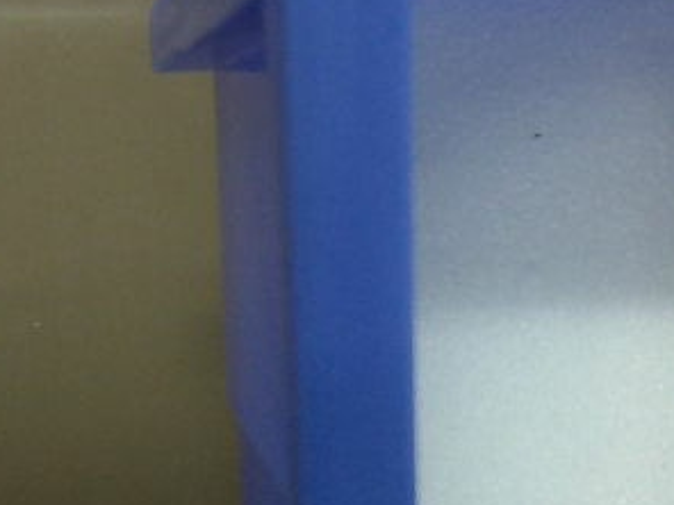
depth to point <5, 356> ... 335 millimeters
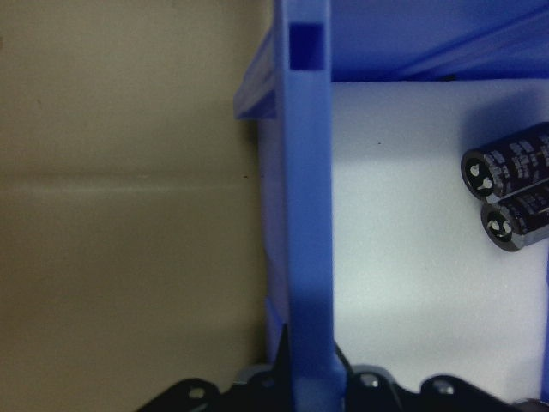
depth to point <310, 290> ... 97 millimeters
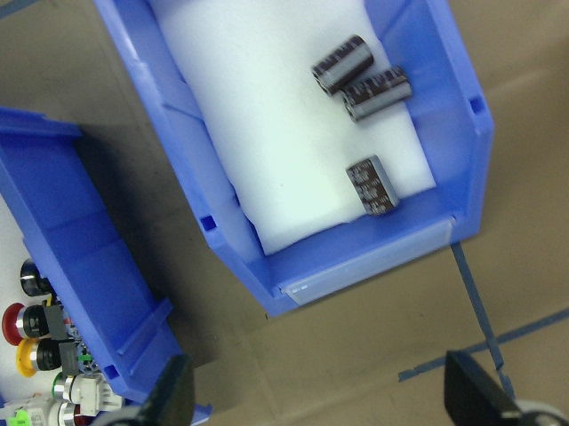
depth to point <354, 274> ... 356 millimeters
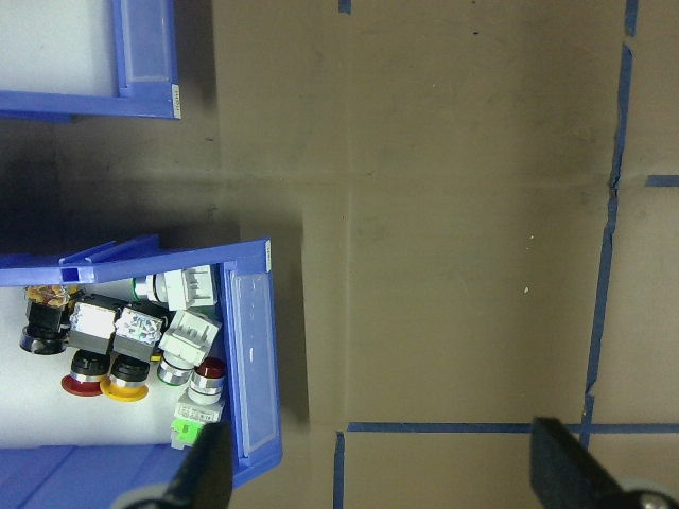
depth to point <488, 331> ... 453 millimeters
